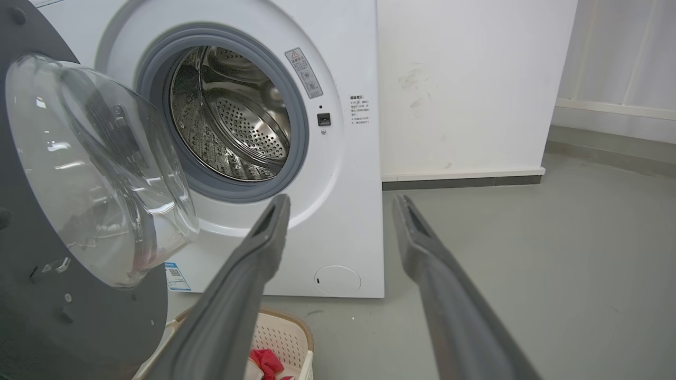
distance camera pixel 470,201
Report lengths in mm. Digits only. 1019
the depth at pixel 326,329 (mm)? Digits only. 630
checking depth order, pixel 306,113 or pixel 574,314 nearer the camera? pixel 306,113
